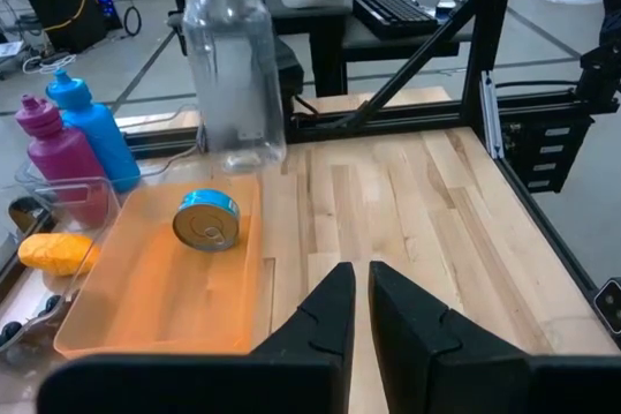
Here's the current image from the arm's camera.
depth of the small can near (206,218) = 48.5 cm
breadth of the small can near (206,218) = 8.3 cm
